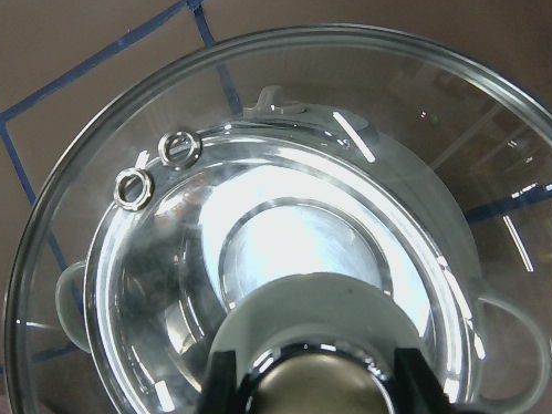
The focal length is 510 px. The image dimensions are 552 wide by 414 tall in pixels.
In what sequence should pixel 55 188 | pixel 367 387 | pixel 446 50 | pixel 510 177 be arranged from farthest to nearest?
1. pixel 510 177
2. pixel 55 188
3. pixel 446 50
4. pixel 367 387

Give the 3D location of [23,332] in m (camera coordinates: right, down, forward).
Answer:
(-0.105, 0.052, 0.215)

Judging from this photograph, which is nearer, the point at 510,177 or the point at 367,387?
the point at 367,387

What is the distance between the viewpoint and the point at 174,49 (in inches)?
16.59

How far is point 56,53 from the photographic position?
464mm

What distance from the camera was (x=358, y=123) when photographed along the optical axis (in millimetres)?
228

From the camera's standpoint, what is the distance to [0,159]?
0.517 meters

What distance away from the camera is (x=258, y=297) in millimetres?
168

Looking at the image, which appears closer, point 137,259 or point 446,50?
point 446,50

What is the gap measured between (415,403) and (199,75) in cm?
15.4

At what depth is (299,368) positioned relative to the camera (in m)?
0.135

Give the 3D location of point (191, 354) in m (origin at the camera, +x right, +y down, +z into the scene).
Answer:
(-0.041, 0.072, 0.253)

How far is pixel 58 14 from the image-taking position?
455mm

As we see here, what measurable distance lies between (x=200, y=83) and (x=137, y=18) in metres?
0.248

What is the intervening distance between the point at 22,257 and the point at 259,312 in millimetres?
115

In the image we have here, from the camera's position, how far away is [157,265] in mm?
246

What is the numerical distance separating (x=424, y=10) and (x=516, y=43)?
2.55 inches

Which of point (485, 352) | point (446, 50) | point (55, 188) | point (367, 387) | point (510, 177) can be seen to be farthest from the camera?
point (510, 177)

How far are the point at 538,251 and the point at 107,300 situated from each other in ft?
0.938

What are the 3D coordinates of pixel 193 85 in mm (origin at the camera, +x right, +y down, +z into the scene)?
(-36, -52, 219)

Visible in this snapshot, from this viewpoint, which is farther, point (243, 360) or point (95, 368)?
point (95, 368)

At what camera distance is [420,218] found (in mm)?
234
